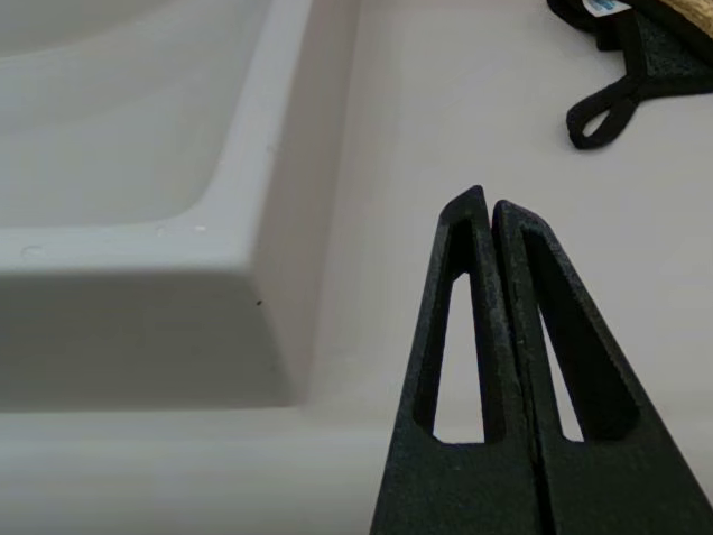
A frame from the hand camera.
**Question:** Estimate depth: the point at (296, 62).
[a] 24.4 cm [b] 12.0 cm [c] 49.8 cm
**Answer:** [a] 24.4 cm

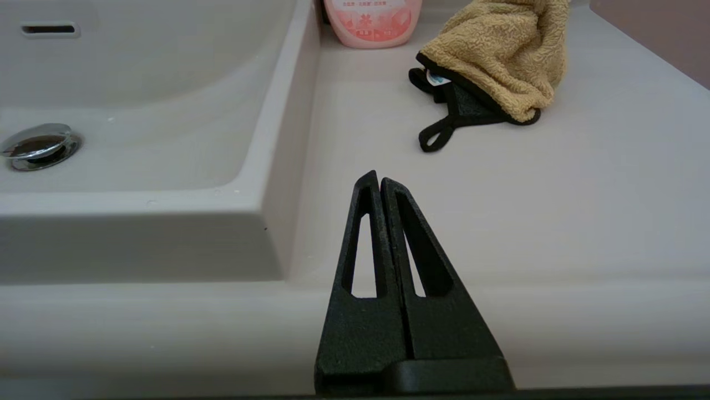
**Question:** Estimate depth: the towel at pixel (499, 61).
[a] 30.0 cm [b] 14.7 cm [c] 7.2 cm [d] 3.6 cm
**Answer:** [a] 30.0 cm

